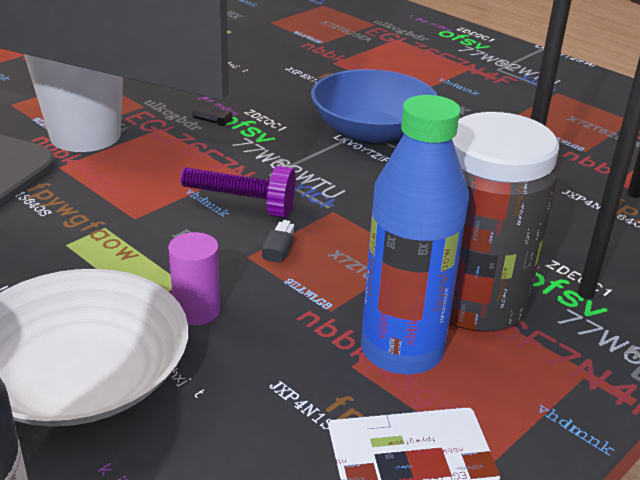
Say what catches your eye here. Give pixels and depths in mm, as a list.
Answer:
- bolt (248, 187): 665 mm
- plug (278, 242): 623 mm

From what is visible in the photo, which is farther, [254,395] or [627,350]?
[627,350]

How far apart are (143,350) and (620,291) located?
33.0 centimetres

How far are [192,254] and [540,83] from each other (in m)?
0.254

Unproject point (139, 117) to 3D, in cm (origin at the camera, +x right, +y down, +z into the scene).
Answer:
(-16.6, -11.3, 80.3)

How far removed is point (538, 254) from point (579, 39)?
2327 mm

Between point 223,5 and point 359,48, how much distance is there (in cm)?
48.1

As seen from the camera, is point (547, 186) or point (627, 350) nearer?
point (547, 186)

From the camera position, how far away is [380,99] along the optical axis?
2.712 feet

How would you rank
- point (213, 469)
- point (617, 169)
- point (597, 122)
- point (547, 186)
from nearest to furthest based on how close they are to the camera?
point (213, 469) < point (547, 186) < point (617, 169) < point (597, 122)

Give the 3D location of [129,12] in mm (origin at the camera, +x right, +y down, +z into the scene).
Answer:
(-113, -135, 518)

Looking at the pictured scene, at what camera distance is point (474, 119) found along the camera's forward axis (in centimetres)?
53.8

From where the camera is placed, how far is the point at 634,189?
0.715 metres

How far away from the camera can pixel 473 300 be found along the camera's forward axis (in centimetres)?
55.0

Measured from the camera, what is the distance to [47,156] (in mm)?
717

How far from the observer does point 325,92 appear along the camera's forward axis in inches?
31.74

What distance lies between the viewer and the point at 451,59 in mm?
944

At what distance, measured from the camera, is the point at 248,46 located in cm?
95.2
